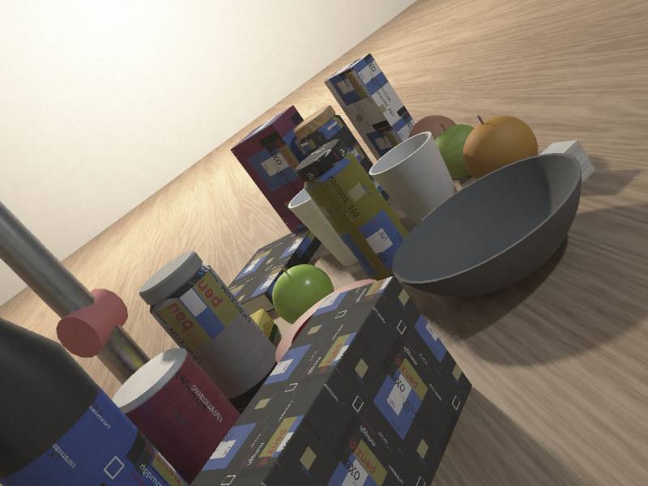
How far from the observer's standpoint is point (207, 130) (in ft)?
12.732

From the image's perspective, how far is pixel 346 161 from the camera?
66.4 cm

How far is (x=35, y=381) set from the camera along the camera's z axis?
1.251 ft

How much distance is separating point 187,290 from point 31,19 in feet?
11.685

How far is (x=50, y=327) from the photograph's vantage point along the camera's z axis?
75.31 inches

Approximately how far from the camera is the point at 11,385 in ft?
1.230

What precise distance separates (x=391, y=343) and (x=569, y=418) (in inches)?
4.22

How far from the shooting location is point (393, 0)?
392.5 cm

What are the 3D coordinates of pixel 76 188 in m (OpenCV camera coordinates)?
(-1.386, -0.306, 3.813)

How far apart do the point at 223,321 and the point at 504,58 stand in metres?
0.868

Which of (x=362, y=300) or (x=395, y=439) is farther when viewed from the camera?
(x=362, y=300)

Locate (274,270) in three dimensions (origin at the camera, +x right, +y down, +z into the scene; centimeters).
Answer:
(-6.4, 3.7, 89.3)

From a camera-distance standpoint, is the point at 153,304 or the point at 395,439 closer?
the point at 395,439

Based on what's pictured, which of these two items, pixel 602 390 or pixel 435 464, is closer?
pixel 602 390

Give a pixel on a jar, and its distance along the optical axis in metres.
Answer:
(353, 207), 0.668 metres

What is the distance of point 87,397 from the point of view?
1.323ft

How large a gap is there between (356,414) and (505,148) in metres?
0.389

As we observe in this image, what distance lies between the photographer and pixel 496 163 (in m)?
0.678
